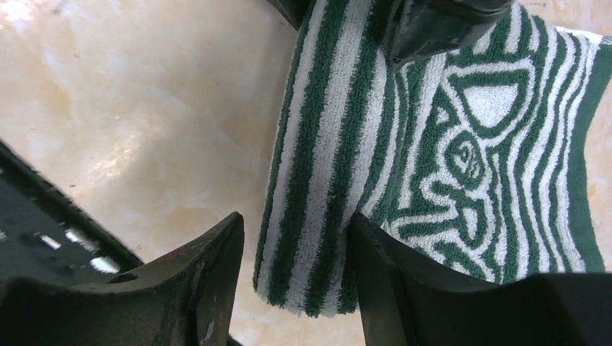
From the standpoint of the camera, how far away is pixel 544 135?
7.70 inches

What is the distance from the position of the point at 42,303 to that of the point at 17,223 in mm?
129

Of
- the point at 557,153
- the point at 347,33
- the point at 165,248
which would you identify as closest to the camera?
the point at 347,33

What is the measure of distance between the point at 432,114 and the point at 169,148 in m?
0.134

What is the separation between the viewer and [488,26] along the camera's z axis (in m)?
0.069

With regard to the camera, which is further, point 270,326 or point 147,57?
point 270,326

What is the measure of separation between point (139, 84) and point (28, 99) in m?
0.042

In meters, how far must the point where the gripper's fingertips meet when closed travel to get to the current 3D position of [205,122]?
0.063

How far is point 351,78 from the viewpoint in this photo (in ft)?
0.394

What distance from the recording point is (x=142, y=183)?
0.145 meters

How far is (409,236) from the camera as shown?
16.3cm

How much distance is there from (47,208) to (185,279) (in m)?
0.102

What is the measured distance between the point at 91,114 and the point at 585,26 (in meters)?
0.323

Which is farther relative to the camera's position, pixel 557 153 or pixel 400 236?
pixel 557 153

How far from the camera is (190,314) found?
7.8cm

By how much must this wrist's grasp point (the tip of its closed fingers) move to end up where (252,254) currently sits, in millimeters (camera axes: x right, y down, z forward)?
(-25, 23, 22)

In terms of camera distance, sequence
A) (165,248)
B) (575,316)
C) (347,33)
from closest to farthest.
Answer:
(575,316) < (347,33) < (165,248)

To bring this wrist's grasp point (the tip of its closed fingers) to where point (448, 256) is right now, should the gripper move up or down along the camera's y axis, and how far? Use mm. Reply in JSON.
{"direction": "down", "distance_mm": 24}

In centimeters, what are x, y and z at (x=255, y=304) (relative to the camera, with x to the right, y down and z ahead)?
(-2.9, 7.3, 17.6)

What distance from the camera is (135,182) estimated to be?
144mm

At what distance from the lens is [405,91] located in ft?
0.474

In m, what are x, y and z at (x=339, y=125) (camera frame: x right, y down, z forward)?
(0.013, -0.019, 0.123)

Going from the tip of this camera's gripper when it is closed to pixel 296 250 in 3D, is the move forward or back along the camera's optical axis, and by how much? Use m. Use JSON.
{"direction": "back", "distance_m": 0.020}

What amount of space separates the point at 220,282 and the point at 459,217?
0.431ft

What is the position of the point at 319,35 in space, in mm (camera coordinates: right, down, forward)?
(5, -55, 122)

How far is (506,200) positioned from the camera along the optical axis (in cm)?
18.8
